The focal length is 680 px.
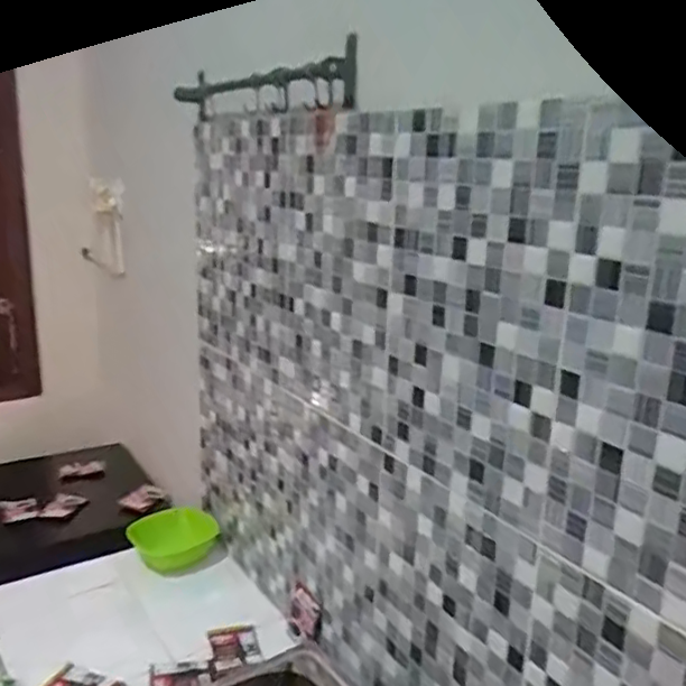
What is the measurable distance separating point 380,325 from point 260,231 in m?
0.29

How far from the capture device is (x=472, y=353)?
2.211 ft

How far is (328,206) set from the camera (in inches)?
33.15

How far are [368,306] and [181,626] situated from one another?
0.68 metres

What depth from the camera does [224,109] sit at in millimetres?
986

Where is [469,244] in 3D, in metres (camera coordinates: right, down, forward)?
(0.120, -0.093, 0.651)

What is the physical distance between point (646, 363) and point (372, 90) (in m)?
0.42

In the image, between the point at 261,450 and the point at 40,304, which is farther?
the point at 40,304

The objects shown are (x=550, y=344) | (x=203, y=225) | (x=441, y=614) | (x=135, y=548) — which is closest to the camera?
(x=550, y=344)

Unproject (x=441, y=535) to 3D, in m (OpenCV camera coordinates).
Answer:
(0.108, 0.212, 0.752)

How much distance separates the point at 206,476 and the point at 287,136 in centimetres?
69.6

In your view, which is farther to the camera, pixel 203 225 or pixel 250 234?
pixel 203 225

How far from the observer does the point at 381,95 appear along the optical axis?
0.75 meters

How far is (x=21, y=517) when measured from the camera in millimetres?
1437

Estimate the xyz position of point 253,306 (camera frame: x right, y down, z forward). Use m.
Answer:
(-0.138, -0.056, 1.056)

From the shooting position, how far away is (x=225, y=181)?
105.3 centimetres

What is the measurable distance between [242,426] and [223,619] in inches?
12.71

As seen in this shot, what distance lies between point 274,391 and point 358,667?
40.9 centimetres

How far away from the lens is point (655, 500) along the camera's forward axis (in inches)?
20.70

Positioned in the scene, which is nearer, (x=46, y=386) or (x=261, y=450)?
(x=261, y=450)

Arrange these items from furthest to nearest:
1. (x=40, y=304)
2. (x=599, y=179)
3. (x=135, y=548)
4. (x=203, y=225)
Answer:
1. (x=40, y=304)
2. (x=135, y=548)
3. (x=203, y=225)
4. (x=599, y=179)

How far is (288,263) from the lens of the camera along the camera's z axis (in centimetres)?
94.5

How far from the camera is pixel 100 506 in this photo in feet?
4.84
